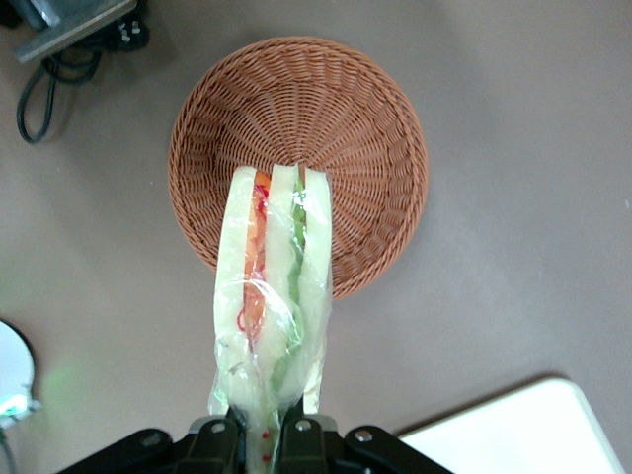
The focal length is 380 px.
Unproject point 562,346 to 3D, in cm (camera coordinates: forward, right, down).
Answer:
(47.3, 30.3, 13.0)

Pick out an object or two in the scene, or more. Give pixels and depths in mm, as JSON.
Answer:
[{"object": "basket", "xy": [375, 129], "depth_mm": 439}]

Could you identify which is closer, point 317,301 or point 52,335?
point 317,301

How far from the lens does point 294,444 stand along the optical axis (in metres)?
0.102

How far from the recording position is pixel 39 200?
0.532 meters

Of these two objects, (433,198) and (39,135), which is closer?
(433,198)

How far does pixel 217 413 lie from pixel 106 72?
0.506m

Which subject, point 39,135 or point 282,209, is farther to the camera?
point 39,135

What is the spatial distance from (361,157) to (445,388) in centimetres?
32.1

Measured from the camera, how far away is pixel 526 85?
1.389 ft

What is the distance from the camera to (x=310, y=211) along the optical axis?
14.9 centimetres

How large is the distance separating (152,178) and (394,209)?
0.315 m

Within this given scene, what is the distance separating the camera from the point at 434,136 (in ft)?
1.463

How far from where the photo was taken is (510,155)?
439 mm

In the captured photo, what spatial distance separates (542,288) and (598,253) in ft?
0.242

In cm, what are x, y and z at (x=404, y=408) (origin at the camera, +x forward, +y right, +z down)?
(51.8, 11.6, 22.6)

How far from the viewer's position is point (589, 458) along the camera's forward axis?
1.620ft

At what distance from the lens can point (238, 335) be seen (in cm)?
13.1
